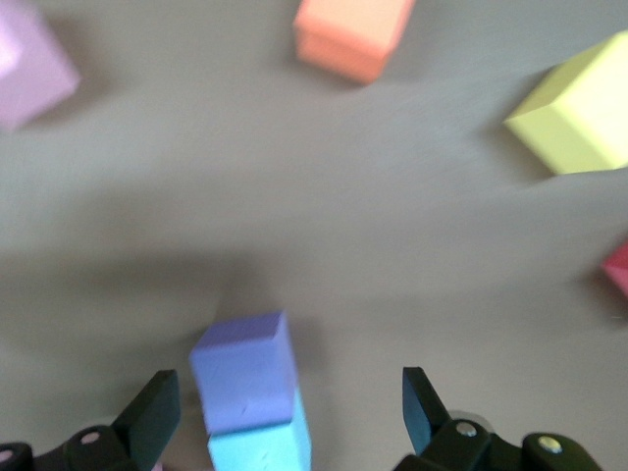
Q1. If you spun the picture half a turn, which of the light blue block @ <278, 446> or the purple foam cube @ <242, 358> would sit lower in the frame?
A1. the purple foam cube

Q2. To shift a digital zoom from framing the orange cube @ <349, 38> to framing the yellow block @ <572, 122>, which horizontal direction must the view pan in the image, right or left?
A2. right

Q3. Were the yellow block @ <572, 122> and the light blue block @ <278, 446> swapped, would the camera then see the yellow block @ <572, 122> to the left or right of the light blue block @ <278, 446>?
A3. left

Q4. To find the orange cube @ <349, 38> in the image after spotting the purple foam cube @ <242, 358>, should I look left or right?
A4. right

